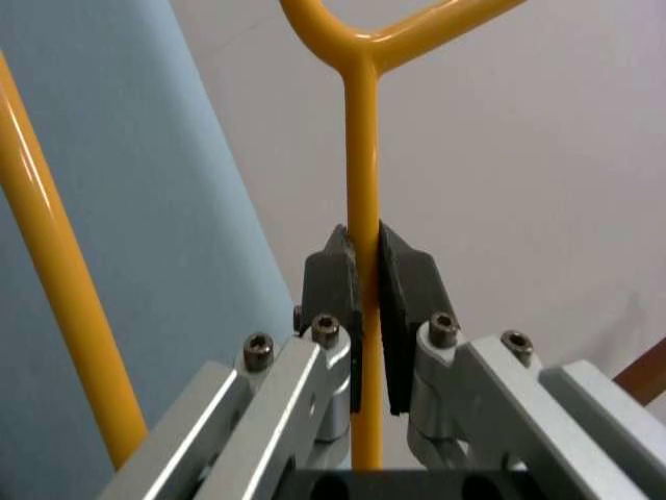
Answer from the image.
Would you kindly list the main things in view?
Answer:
Yellow-orange rods, a gripper, a blue-grey surface, a pale background
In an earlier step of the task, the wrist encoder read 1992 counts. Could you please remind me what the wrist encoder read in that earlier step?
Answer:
The wrist encoder read 1992 counts.
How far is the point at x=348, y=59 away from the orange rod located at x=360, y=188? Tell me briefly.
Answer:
Just about 0.033 m.
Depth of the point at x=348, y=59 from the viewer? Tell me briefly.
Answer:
Estimated at 0.118 m.
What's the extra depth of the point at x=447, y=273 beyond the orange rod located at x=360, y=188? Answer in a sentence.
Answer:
Depth difference is 0.524 m.
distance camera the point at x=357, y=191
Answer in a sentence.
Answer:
I'd say 0.121 m.
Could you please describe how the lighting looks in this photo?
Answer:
The lighting is soft indoor light, with bright highlights on the shiny surfaces.
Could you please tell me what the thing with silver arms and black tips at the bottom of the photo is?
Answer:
It is a robot-style gripper with two black-tipped fingers.
